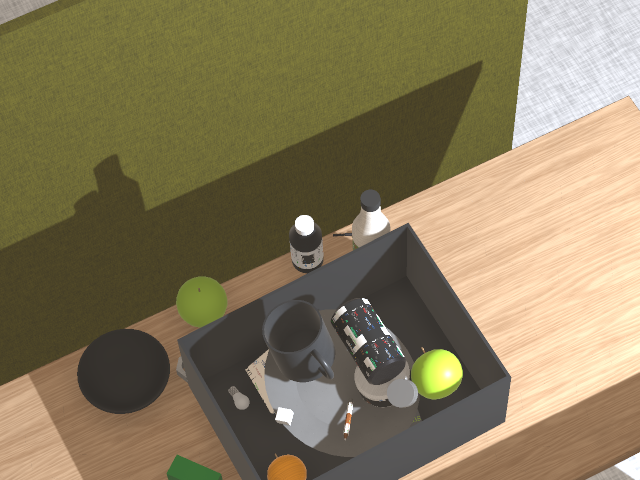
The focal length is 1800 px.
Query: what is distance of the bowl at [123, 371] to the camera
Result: Around 2.85 m
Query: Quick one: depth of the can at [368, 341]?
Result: Around 2.66 m
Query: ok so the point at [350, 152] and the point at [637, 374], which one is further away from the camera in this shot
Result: The point at [350, 152]
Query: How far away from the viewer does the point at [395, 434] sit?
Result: Around 2.71 m
